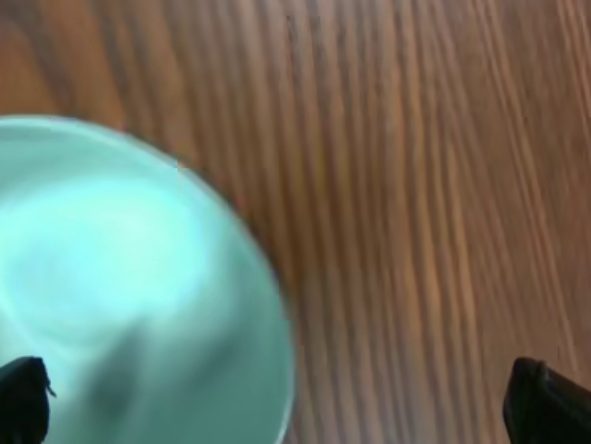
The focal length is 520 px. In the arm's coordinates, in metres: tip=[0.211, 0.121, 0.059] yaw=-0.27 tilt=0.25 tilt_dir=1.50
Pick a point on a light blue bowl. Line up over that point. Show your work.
Light blue bowl: pixel (30, 240)
Spot straight below the gripper: (290, 258)
Gap right in the image: about -0.085 m
Gap up in the image: about 0.004 m
Image right, in the arm's axes = (cos(yaw), sin(yaw)) = (cos(-0.27), sin(-0.27)) = (0.964, -0.267)
Image up, in the arm's axes = (-sin(yaw), cos(yaw)) = (0.267, 0.964)
Move = gap right * image right + gap up * image up = -0.085 * (0.964, -0.267) + 0.004 * (0.267, 0.964) = (-0.081, 0.027) m
New position = tip + move = (0.211, 0.121) + (-0.081, 0.027) = (0.130, 0.148) m
Length of the move = sqrt((-0.081)^2 + 0.027^2) = 0.085 m
Already lined up (within 0.02 m)? 0.085 >= 0.02, so no
